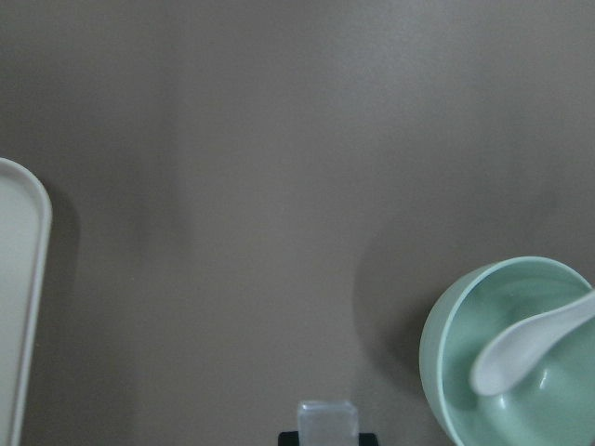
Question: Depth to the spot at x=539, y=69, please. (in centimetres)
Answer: about 33.6 cm

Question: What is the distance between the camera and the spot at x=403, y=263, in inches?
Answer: about 12.2 in

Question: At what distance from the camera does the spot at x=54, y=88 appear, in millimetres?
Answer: about 272 mm

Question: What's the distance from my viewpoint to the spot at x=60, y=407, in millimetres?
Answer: about 266 mm

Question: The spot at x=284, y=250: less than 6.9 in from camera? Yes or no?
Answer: no

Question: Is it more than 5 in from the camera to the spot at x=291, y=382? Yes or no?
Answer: yes

